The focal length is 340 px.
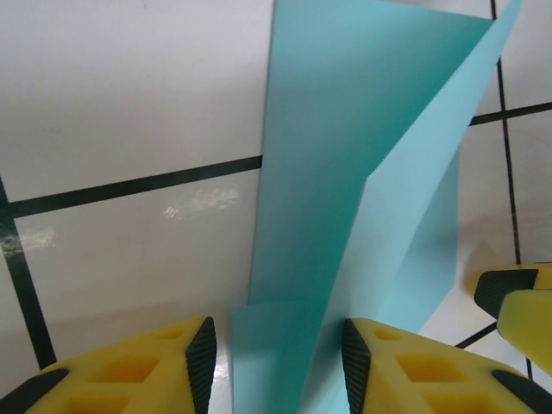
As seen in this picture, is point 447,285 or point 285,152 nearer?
point 285,152

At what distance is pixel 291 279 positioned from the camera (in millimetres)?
115

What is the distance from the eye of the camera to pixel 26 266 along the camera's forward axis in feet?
0.278

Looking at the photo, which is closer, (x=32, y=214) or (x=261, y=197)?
(x=32, y=214)

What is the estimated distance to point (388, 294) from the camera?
0.134 m

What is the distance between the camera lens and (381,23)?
0.421 ft

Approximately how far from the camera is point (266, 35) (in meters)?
0.109

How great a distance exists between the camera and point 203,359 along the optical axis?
0.087 m

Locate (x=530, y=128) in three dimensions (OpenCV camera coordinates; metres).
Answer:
(0.131, -0.041, 0.173)

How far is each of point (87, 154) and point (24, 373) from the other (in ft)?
0.190

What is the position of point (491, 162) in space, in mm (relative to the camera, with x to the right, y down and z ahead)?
(103, -22, 160)

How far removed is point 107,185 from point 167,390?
0.056m

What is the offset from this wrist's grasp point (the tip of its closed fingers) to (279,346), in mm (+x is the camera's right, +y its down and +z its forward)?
(0, 12, 20)

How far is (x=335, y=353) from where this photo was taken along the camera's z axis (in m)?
0.106

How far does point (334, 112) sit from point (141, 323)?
93 mm

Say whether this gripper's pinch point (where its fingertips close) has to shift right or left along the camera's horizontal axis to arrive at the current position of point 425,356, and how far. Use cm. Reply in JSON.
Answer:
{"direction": "right", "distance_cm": 3.0}

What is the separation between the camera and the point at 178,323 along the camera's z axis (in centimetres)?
8.5

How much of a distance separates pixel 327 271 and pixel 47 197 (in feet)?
0.287

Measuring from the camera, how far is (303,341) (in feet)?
0.380

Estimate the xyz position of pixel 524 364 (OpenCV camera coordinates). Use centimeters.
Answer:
(13.3, 8.2, 17.9)

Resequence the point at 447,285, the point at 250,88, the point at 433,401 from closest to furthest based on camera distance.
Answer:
the point at 433,401
the point at 250,88
the point at 447,285

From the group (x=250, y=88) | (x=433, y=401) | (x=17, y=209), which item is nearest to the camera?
(x=433, y=401)

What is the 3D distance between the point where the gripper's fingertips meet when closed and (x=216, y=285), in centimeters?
2.5

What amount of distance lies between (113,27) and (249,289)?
85mm

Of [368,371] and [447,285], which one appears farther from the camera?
[447,285]

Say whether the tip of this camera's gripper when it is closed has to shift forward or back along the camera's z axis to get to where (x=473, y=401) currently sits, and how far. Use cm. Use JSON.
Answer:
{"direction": "back", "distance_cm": 3.6}

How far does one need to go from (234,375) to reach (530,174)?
0.174 m
